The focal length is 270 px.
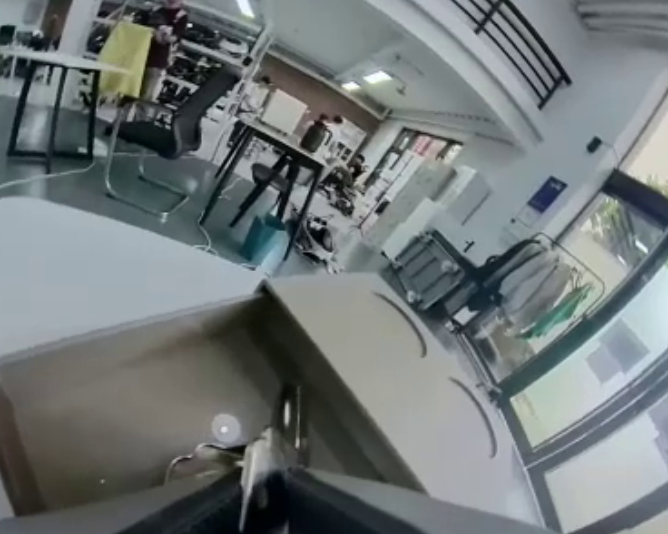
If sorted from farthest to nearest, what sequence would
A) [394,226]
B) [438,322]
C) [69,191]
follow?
1. [394,226]
2. [438,322]
3. [69,191]

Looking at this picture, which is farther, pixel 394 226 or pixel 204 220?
pixel 394 226

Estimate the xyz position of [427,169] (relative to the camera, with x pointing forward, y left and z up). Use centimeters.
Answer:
(462.7, -154.8, 160.7)

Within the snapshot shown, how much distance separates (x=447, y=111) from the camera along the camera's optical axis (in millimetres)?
5212

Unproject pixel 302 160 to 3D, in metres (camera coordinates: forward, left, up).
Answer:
(1.898, 0.197, 0.735)

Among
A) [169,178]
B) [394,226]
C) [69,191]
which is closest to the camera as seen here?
[69,191]

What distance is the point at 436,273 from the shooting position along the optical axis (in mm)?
3388

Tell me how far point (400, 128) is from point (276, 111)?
502.6 centimetres

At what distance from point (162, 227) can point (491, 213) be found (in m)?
3.909

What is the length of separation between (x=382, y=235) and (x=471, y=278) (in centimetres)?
189.0

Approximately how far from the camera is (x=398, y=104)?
625.7 centimetres

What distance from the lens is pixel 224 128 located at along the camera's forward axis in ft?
11.262

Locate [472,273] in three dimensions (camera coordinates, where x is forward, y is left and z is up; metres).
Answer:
(3.316, -1.676, -0.027)

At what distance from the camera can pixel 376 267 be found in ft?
12.310

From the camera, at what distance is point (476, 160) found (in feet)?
14.570

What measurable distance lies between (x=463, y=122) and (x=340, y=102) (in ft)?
8.677

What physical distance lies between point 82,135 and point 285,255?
2.320 meters

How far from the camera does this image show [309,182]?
2.090 metres

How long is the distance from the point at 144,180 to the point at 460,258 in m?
3.327

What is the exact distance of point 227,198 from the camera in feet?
8.357

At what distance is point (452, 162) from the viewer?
195.91 inches

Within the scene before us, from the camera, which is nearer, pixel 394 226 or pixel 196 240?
pixel 196 240

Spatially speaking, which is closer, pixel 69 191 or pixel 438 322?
pixel 69 191
